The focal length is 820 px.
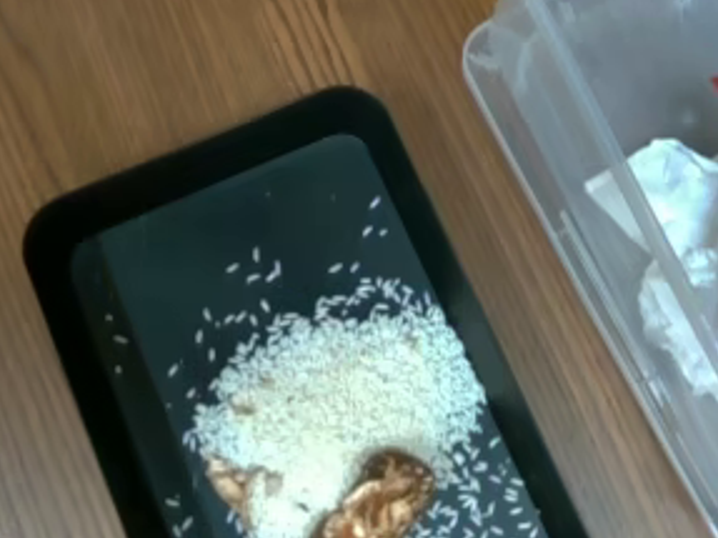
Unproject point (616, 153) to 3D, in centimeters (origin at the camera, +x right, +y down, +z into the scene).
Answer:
(10.5, -4.7, 33.3)

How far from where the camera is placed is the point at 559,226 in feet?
1.398

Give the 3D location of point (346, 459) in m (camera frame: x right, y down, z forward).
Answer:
(-0.006, 0.092, 0.396)

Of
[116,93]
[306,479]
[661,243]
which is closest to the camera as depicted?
[661,243]

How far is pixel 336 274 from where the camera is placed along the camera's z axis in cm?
41.6

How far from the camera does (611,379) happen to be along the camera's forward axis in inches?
16.28

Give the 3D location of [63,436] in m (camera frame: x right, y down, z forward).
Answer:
(-0.145, 0.082, 0.398)

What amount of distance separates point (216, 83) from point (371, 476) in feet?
0.721

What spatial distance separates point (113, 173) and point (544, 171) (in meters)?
0.226

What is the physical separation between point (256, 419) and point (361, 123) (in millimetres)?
161

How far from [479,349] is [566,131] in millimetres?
115

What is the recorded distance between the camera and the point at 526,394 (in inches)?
16.16

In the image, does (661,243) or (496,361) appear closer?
(661,243)

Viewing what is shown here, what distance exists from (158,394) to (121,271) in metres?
0.065

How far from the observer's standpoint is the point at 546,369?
1.355 ft

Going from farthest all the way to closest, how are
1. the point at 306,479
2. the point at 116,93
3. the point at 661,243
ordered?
1. the point at 116,93
2. the point at 306,479
3. the point at 661,243

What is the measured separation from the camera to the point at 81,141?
16.77 inches

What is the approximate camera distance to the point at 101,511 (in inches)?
15.42

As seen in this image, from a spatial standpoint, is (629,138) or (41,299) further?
(629,138)

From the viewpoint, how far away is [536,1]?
0.337m

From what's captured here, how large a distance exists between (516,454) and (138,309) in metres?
0.201

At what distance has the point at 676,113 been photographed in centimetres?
43.7
